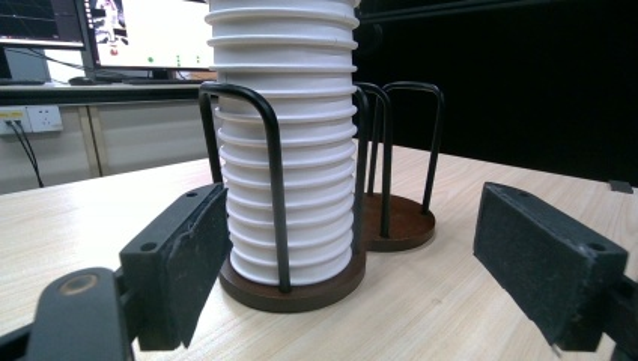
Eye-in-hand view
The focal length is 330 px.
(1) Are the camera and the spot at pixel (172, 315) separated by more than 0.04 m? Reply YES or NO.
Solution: YES
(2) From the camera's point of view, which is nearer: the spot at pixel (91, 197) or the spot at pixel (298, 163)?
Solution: the spot at pixel (298, 163)
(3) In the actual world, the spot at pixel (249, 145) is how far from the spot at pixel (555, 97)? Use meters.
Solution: 0.914 m
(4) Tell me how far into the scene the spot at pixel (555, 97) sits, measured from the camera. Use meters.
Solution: 0.809 m
